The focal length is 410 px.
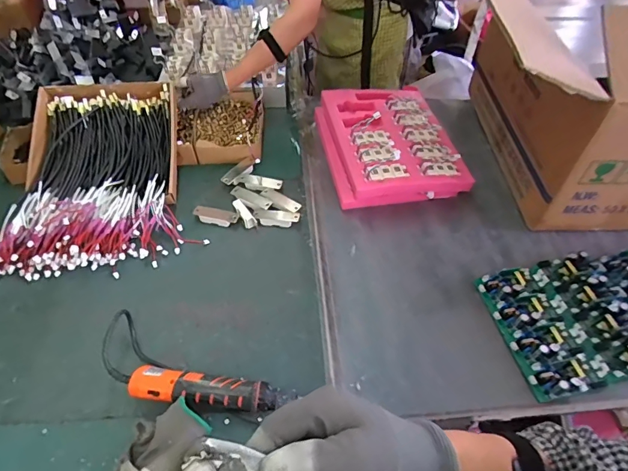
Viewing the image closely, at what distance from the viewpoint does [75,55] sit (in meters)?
0.966

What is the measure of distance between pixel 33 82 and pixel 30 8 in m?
0.297

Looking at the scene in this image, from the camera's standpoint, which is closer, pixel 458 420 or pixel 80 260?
pixel 458 420

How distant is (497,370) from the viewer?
2.092 feet

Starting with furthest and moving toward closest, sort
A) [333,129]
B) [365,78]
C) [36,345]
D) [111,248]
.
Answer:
[365,78], [333,129], [111,248], [36,345]

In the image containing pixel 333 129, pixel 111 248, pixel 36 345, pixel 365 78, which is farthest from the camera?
pixel 365 78

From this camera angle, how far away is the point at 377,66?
3.543 feet

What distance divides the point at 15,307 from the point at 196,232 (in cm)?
31.7

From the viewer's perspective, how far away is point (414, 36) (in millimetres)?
1079

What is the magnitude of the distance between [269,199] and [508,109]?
543mm

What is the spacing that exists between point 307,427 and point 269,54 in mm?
805

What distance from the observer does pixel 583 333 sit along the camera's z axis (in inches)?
26.15

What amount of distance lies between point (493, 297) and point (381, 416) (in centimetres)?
52.0

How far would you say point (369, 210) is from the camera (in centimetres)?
84.4

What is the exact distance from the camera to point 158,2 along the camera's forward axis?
1044mm

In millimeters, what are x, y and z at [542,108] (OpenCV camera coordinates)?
(399, -222, 726)

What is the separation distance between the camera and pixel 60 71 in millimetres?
954

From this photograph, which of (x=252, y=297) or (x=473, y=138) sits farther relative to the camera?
(x=473, y=138)

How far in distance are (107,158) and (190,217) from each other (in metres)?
0.204

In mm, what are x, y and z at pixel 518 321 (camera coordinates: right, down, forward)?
(329, 139, 666)

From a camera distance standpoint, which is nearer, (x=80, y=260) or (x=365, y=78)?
(x=80, y=260)

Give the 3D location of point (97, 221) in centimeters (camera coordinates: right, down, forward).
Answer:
(-38.4, -2.4, 73.5)

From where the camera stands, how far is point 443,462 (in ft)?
0.844
